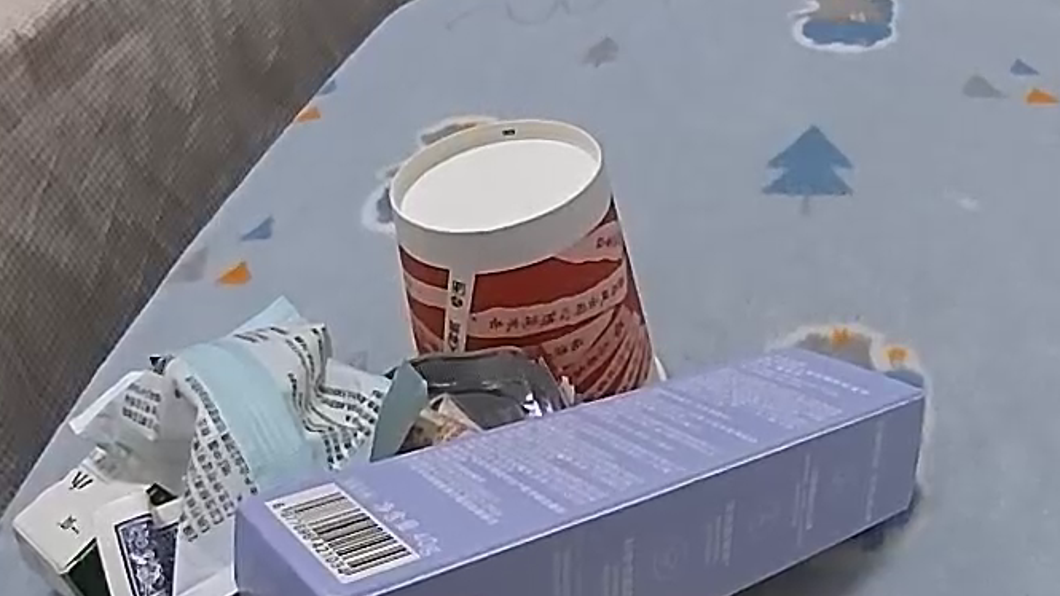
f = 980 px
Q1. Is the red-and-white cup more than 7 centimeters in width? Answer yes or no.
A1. no

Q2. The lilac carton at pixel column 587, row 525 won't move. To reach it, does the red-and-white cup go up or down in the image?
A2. down

